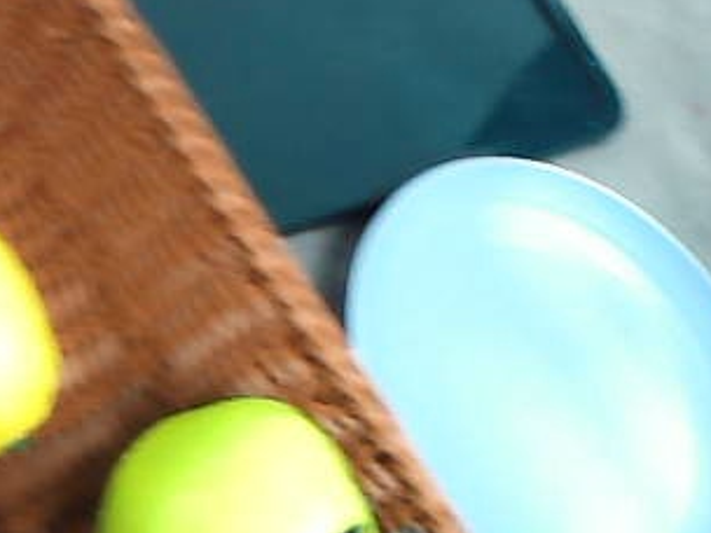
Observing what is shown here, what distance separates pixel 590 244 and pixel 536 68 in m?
0.10

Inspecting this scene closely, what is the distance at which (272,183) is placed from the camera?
409 mm

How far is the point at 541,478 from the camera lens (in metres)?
0.40

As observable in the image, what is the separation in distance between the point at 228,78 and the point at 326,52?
0.05 meters

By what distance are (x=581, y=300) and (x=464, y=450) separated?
0.344 feet

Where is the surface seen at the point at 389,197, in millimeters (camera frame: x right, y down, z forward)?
(14, -28, 432)

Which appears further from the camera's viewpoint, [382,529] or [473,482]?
[473,482]

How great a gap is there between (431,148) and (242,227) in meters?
0.16

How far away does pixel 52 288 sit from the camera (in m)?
0.34

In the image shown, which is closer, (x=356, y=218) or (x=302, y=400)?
(x=302, y=400)

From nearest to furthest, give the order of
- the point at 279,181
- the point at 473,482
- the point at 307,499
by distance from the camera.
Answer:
the point at 307,499 → the point at 473,482 → the point at 279,181

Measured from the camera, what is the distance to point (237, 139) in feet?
1.35

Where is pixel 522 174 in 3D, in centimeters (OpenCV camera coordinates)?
(7.1, -3.9, 45.4)

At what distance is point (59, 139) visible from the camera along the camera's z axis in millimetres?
347

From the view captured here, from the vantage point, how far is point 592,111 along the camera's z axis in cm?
52.7

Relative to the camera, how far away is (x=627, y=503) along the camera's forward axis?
1.358ft

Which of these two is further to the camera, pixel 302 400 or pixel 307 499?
pixel 302 400

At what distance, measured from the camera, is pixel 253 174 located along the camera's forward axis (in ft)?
1.34

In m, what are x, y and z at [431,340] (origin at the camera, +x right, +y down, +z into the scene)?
(0.030, 0.029, 0.410)

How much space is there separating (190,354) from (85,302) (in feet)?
0.13

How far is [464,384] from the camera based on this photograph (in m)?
0.41

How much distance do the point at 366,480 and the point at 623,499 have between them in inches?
6.26

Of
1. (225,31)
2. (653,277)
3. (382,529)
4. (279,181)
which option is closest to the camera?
(382,529)
